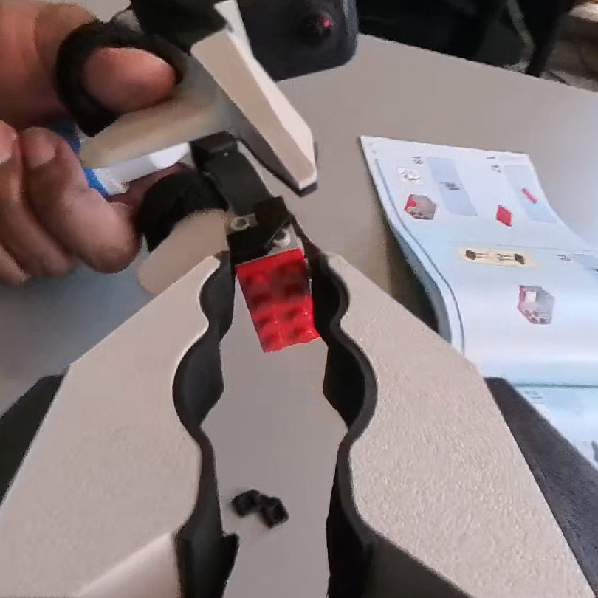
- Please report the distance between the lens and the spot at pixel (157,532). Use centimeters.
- 6.9 cm
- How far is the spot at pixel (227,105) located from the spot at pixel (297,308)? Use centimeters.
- 6.4 cm
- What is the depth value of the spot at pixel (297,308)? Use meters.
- 0.147 m
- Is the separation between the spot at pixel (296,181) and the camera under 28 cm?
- yes
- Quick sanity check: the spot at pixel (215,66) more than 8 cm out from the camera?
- yes
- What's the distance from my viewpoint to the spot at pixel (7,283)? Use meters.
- 0.236 m
